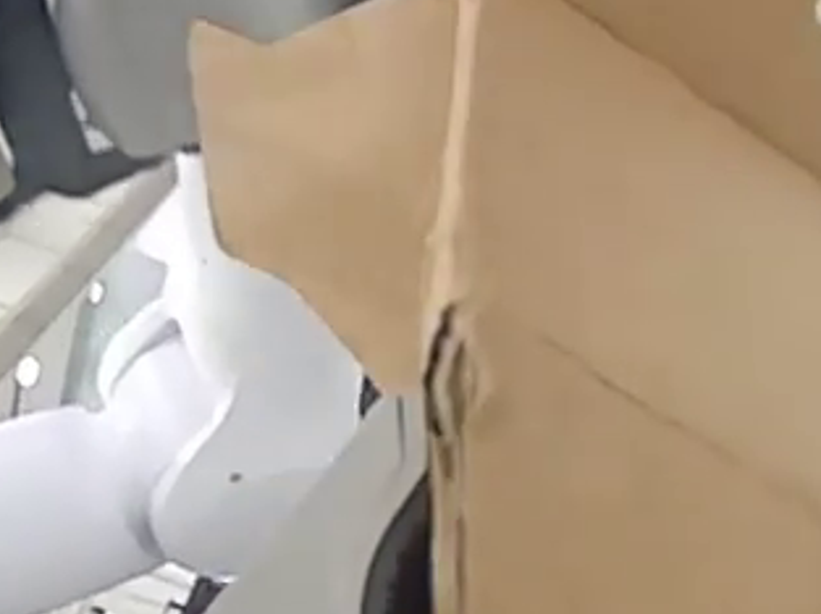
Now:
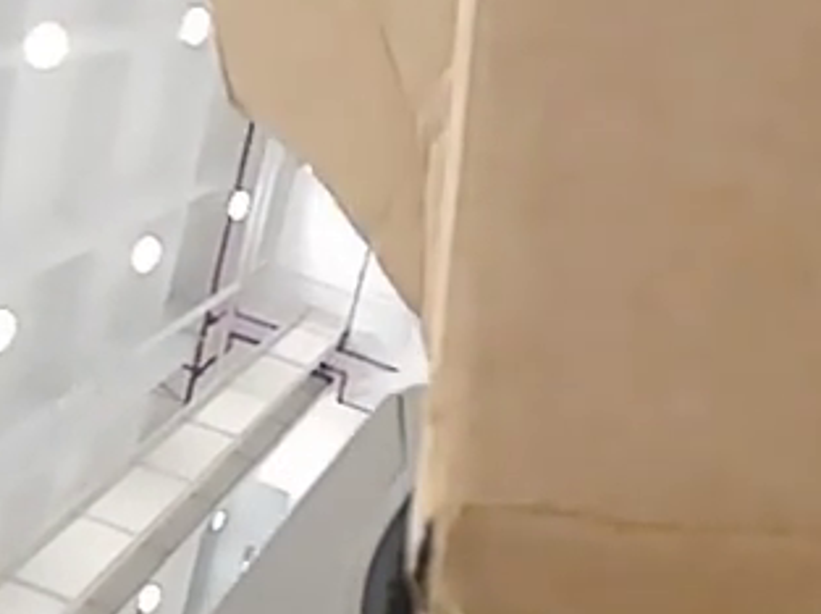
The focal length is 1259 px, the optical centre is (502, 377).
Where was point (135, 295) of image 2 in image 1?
out of view
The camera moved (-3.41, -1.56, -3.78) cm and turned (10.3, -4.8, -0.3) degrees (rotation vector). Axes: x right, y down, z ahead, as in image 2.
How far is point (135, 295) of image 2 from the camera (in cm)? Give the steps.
Same point in image 1: out of view, so can't triangulate
Estimated depth: about 671.8 cm
